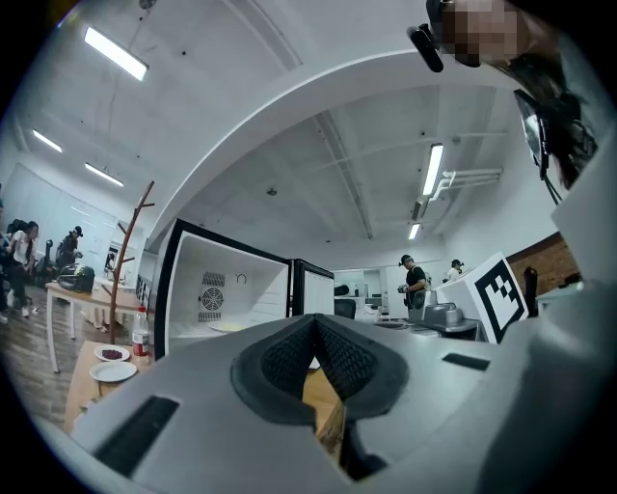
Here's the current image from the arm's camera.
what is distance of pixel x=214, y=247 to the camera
1.1 ft
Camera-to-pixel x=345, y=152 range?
7.1 ft
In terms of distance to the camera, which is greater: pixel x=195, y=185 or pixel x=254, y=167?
Pixel x=254, y=167
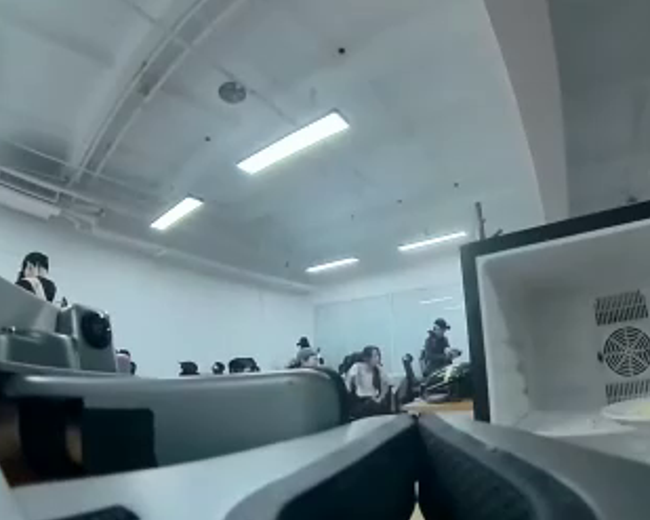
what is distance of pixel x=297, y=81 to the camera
8.9 ft
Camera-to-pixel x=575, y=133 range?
8.4 ft
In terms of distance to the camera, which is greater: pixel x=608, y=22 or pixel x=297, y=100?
Pixel x=297, y=100
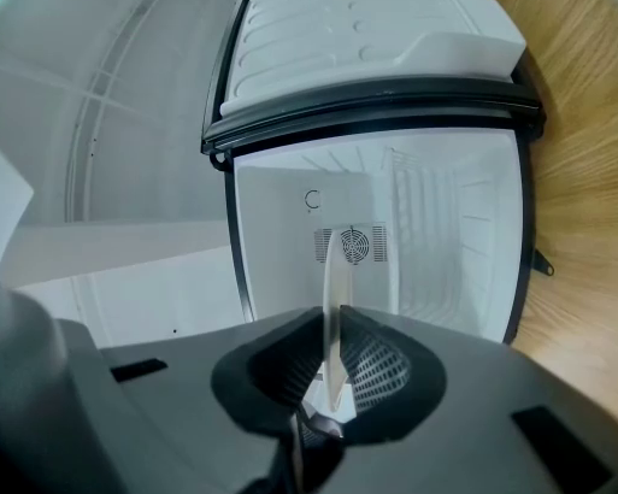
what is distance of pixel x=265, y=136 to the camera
0.7 ft
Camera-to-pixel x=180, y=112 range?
6.0 ft
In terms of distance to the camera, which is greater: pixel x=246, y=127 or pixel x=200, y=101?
Pixel x=200, y=101
